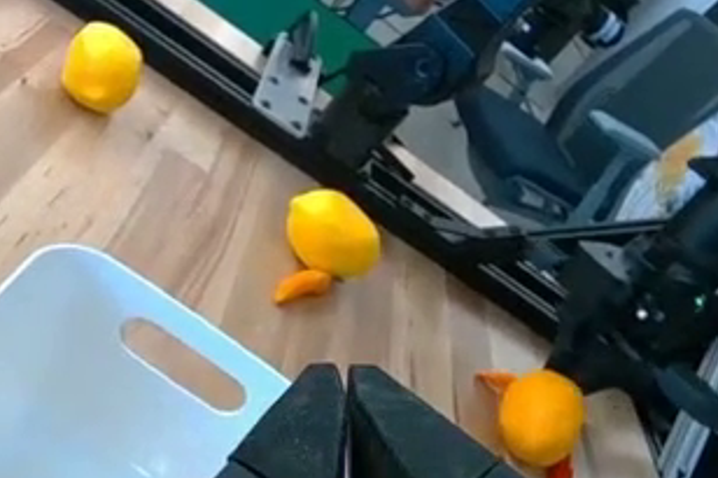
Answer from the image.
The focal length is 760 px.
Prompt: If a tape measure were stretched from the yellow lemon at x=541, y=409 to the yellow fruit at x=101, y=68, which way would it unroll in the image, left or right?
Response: Left.

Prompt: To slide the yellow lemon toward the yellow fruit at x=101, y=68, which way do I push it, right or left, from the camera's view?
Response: Left.

